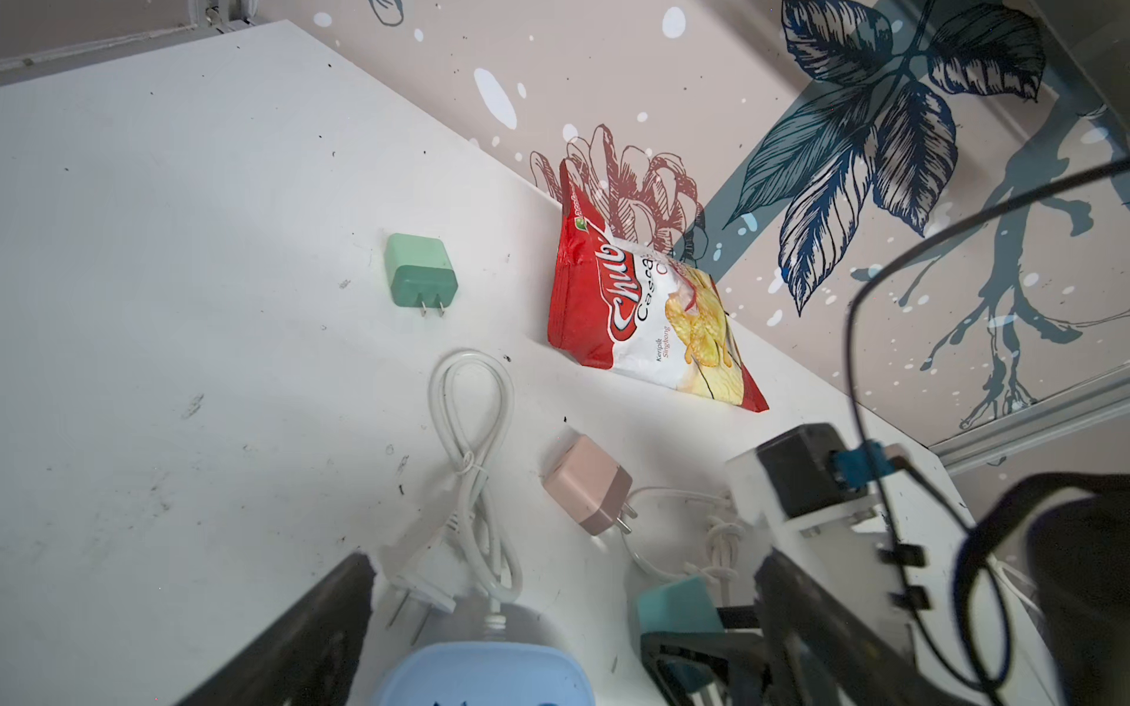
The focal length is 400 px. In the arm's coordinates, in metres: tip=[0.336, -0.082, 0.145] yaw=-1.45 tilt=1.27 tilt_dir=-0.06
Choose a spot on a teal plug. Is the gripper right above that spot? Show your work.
Teal plug: pixel (418, 266)
Spot straight below the gripper: (421, 646)
Error right in the picture ≈ -0.050 m
Error up in the picture ≈ 0.200 m
Picture right, in the arm's axes = (cos(yaw), sin(yaw)) = (cos(-1.45), sin(-1.45)) = (0.121, -0.993)
Picture up, in the arm's axes = (-sin(yaw), cos(yaw)) = (0.993, 0.121)
Move = error right * picture right + error up * picture up = -0.050 * (0.121, -0.993) + 0.200 * (0.993, 0.121) = (0.193, 0.074) m
Target = tip + move = (0.336, -0.082) + (0.193, 0.074) = (0.529, -0.008) m
Distance to move = sqrt(0.193^2 + 0.074^2) = 0.207 m
Lined up (within 0.02 m)? 0.207 >= 0.02, so no
